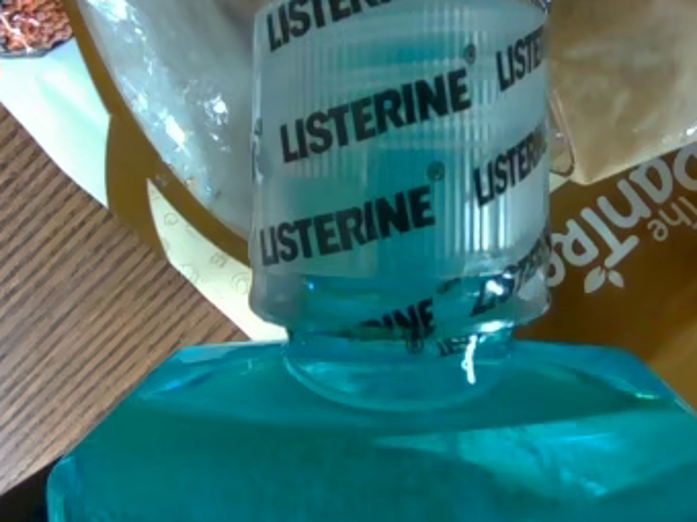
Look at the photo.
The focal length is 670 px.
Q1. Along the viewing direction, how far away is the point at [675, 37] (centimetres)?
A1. About 11.7 cm

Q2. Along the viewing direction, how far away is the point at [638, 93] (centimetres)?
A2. About 12.0 cm

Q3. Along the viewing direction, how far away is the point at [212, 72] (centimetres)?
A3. About 11.6 cm

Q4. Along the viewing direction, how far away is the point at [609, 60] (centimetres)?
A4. About 11.9 cm

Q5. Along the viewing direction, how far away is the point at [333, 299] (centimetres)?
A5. About 7.3 cm

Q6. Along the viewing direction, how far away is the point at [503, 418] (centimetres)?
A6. About 6.6 cm

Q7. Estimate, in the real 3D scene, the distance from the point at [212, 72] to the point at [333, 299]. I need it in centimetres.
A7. About 6.0 cm

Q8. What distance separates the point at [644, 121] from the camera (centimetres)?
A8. About 12.1 cm

